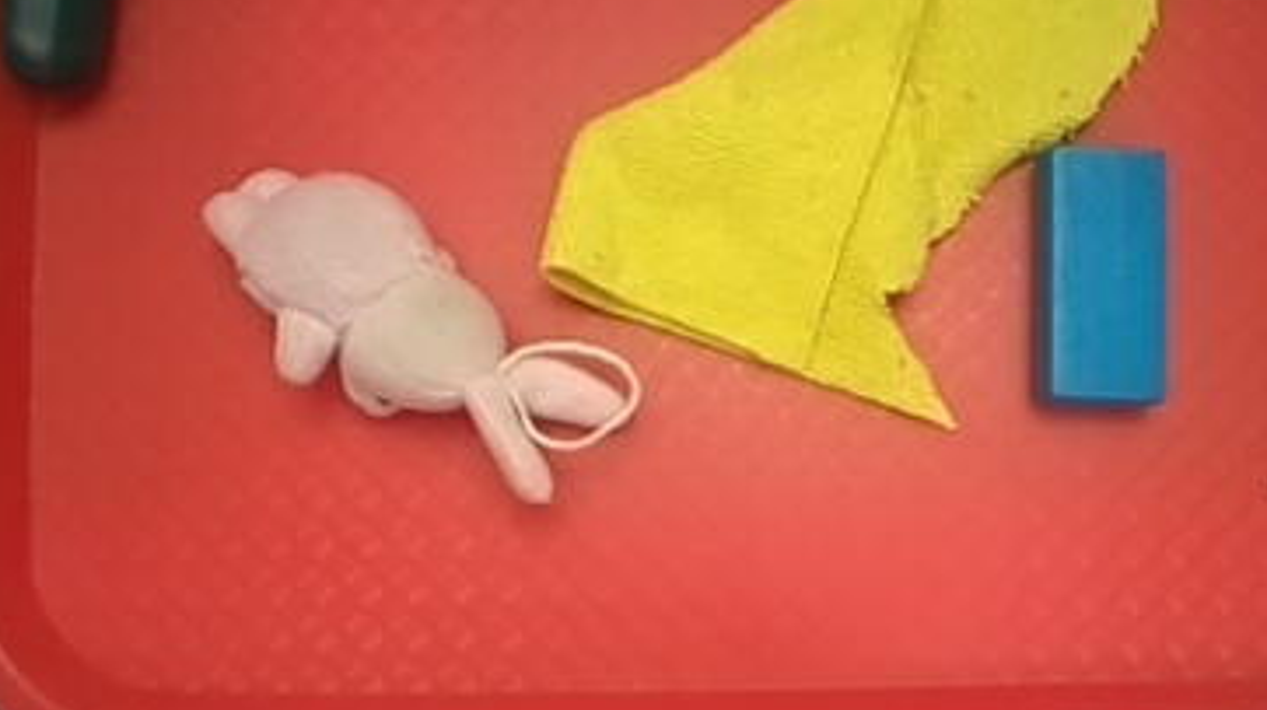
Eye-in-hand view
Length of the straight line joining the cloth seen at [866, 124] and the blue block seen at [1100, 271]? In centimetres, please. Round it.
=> 7 centimetres.
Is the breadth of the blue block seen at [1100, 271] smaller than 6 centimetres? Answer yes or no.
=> Yes.
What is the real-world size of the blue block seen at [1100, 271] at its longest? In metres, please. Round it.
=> 0.06 metres.
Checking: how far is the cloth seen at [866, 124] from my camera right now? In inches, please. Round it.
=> 11 inches.
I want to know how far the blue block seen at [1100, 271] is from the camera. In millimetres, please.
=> 274 millimetres.
